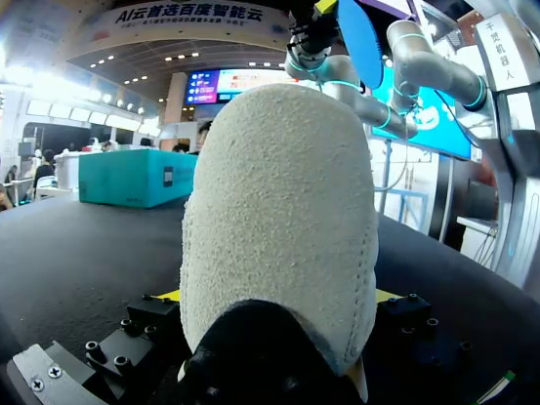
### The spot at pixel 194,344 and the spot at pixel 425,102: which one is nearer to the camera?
The spot at pixel 194,344.

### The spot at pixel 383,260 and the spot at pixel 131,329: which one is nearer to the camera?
The spot at pixel 131,329.

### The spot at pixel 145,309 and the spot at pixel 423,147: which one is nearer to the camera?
The spot at pixel 145,309.

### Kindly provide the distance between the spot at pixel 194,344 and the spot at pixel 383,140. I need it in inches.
66.6 inches.

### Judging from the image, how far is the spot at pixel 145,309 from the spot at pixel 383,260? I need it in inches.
10.9 inches.

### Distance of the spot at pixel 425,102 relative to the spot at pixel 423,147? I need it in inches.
15.6 inches.

